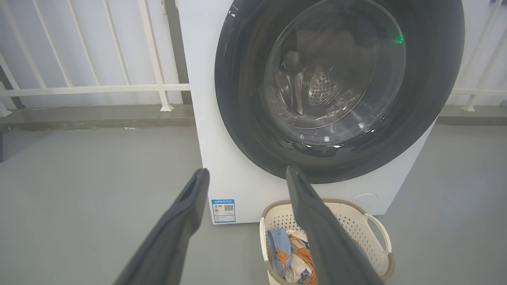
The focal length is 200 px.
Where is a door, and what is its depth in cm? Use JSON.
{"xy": [245, 130], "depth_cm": 41.7}
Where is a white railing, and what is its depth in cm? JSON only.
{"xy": [91, 89], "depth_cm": 113.5}
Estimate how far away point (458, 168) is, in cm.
89.5
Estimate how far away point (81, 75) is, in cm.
109.1
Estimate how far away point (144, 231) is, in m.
0.612
